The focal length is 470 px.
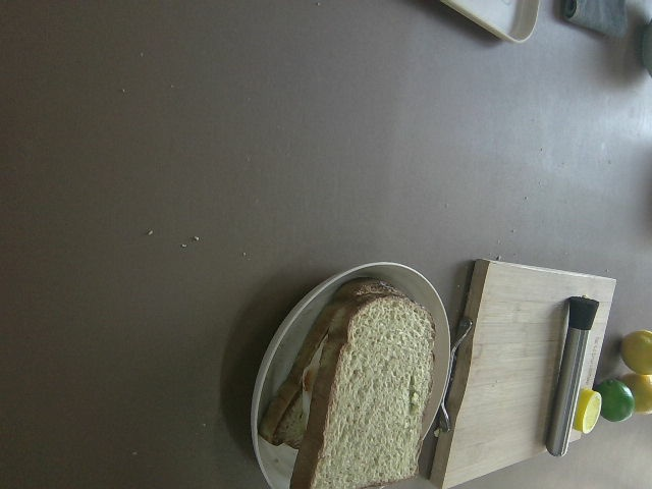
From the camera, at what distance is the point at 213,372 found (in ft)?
1.026

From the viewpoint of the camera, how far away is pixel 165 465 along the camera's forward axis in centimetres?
30.2

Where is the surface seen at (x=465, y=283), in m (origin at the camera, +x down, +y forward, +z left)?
(0.036, 0.471, -0.138)

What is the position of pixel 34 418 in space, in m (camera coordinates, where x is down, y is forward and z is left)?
(0.091, 0.250, 0.155)

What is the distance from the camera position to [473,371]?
47.5 cm

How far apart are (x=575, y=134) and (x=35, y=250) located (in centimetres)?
56.1

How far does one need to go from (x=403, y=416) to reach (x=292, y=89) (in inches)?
9.82

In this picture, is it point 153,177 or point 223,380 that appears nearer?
point 153,177

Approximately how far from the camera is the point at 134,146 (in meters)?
0.260

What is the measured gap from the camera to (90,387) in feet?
0.872

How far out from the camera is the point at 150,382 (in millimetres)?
287

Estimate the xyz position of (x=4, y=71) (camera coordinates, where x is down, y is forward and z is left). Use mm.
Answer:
(-82, 219, 150)

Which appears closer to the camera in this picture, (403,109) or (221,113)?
(221,113)

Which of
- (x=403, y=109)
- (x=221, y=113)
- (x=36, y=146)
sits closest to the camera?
(x=36, y=146)

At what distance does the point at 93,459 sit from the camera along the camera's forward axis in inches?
10.74

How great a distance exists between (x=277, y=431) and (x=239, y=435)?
0.029 meters

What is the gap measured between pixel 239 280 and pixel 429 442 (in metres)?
0.289

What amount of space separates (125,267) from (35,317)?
0.166ft

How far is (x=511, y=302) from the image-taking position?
1.636 ft

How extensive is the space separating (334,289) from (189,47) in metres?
0.191

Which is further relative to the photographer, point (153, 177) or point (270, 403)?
point (270, 403)

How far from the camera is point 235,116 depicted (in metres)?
0.294

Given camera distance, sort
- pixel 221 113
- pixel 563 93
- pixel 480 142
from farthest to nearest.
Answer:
pixel 563 93 → pixel 480 142 → pixel 221 113
